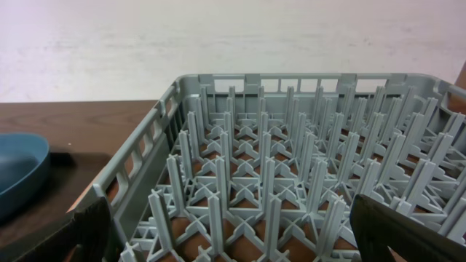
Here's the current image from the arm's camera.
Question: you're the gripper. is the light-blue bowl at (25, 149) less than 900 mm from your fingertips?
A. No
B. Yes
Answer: B

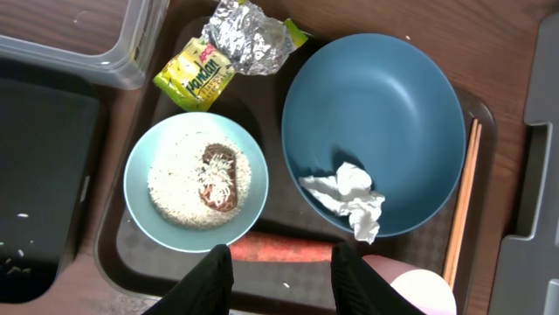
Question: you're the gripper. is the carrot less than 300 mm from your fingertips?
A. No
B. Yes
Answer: B

